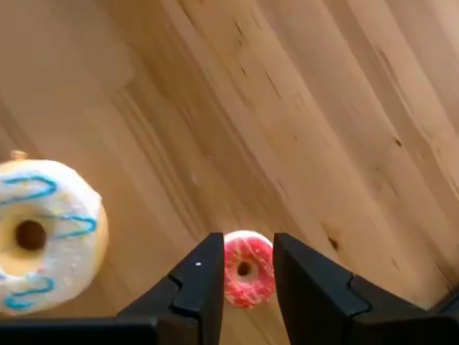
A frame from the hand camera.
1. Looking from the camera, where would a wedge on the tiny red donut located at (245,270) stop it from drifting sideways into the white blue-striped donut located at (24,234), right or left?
left
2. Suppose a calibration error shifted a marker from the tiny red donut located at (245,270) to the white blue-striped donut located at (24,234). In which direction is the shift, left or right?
left
